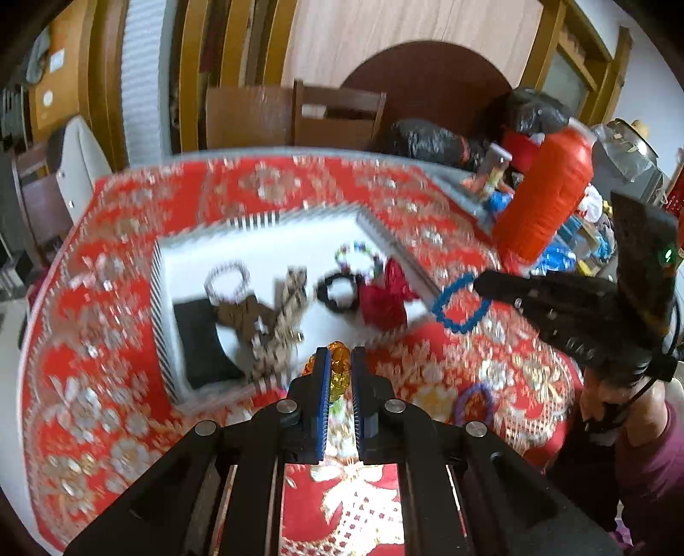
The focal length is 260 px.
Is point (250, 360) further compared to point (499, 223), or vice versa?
point (499, 223)

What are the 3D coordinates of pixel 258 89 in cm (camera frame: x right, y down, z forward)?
(-32.0, -75.4, 75.4)

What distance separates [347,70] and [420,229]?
0.98m

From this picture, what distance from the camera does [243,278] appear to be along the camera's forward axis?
0.31 metres

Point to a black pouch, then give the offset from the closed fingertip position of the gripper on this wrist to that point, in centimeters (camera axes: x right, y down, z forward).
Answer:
(201,338), offset (-13.4, 1.4, 9.1)

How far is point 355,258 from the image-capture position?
38.1 centimetres

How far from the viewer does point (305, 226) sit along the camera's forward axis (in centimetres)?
39.2

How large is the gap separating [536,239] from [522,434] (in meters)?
0.36

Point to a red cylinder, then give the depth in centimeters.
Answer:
[547,193], 34.4 centimeters

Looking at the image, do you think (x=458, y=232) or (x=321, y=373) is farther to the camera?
(x=458, y=232)

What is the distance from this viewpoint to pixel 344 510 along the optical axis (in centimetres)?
17.1

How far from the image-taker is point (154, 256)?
0.26 metres

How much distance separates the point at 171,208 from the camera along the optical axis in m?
0.38

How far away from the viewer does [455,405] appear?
0.26 m

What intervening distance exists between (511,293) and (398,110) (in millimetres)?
1206

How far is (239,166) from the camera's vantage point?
0.51 m

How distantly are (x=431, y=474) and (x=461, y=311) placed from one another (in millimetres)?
347

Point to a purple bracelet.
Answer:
(473,400)

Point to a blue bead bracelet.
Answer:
(460,304)

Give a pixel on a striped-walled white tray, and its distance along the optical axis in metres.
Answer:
[156,300], 0.236 metres

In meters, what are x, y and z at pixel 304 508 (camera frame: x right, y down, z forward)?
(-0.033, 0.192, 0.166)

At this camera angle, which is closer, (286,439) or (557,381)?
(286,439)
